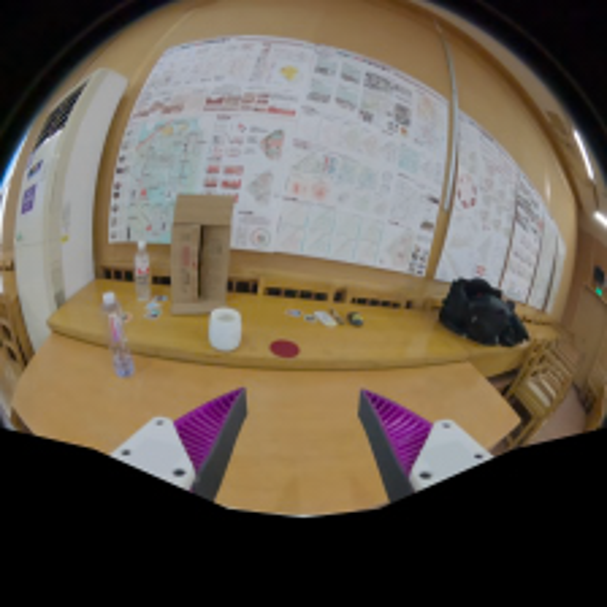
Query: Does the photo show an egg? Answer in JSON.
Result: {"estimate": false}
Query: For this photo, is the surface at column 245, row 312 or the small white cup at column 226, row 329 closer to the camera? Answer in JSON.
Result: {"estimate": "small white cup at column 226, row 329"}
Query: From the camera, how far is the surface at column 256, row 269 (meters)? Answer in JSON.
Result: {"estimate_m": 1.053}
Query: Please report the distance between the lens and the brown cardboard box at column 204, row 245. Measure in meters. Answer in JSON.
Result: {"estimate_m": 0.807}
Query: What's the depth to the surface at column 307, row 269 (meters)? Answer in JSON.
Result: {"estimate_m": 1.098}
